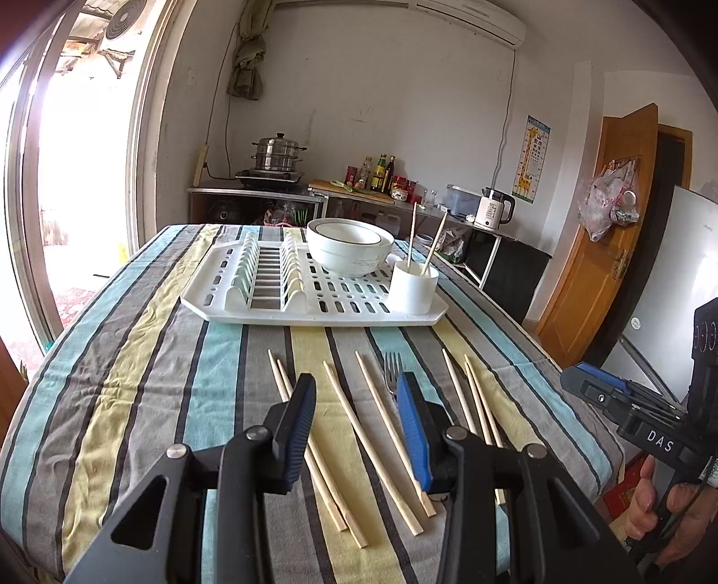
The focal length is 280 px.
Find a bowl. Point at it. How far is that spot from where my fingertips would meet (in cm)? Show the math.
Where the fingertips would meet: at (354, 380), depth ≈ 13.1 cm
Bowl: at (340, 246), depth ≈ 41.5 cm
Ahead = object depth - fingertip depth = 41.5 - 13.1 = 28.4 cm
Right of the fingertips ≈ -2.1 cm
Down from the fingertips ≈ -13.0 cm
Total distance = √(ahead² + right² + down²) = √(28.4² + (-2.1)² + (-13.0)²) = 31.3 cm
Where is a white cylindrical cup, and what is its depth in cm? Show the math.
Pixel: (412, 290)
Opposite edges: (390, 283), (434, 292)
Size in pixels = √((434 - 390)² + (292 - 283)²) = 45 px
Real size ≈ 6.5 cm
Depth = focal length · real size / size in pixels = 280 · 6.5 / 45 = 40.4 cm
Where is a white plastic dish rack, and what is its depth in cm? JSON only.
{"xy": [247, 280], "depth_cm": 38.1}
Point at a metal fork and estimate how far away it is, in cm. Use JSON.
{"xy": [392, 360], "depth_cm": 31.9}
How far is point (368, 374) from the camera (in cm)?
28.4
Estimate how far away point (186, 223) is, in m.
1.231
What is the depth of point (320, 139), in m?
1.498
